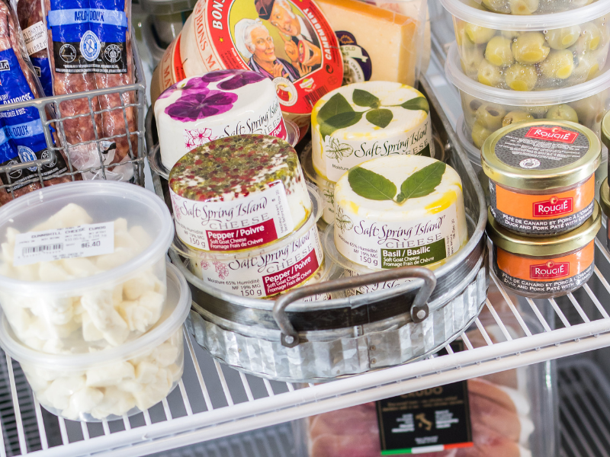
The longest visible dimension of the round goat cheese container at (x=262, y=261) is 79 mm.
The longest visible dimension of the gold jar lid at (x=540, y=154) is 74 mm.
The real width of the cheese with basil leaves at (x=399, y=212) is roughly 80 mm.
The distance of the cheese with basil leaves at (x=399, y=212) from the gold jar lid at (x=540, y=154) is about 96 mm.
